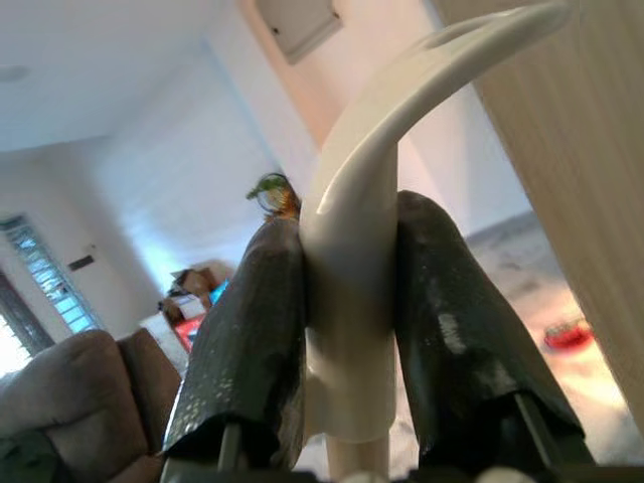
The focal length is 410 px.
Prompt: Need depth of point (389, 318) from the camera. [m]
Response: 0.086 m.

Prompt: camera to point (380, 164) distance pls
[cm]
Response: 6.8 cm.

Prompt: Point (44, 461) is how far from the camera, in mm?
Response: 925 mm.

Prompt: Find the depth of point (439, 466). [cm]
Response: 10.3 cm.

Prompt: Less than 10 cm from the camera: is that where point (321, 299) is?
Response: Yes.

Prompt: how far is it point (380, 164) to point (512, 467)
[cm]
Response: 7.3 cm.

